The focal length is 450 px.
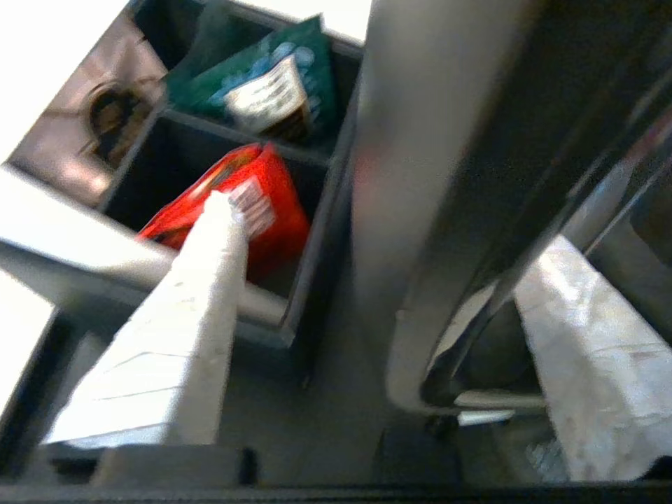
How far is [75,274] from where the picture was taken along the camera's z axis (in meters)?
0.154

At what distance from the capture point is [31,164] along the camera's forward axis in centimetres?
16.6

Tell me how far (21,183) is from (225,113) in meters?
0.092

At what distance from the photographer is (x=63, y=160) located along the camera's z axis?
0.177 metres

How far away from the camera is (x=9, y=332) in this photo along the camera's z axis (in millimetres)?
197

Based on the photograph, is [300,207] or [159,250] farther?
[300,207]

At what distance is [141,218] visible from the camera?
186 millimetres

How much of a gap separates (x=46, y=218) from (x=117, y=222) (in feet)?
0.094

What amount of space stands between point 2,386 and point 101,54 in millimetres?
147

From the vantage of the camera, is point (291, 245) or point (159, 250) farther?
point (291, 245)

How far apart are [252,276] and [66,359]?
0.092 m

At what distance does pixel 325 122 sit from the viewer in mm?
242

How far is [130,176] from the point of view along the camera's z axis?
0.177m

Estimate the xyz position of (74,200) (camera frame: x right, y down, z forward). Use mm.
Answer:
(-105, -21, 180)

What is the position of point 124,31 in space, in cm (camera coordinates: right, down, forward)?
(-9.6, -10.1, 20.4)

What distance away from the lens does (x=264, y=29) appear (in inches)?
8.61

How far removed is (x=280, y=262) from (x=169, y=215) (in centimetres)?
6.4

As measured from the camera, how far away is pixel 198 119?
19.5 centimetres

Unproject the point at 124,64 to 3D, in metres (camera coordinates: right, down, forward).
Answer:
(-0.096, -0.086, 0.205)

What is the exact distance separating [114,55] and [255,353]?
0.146 meters
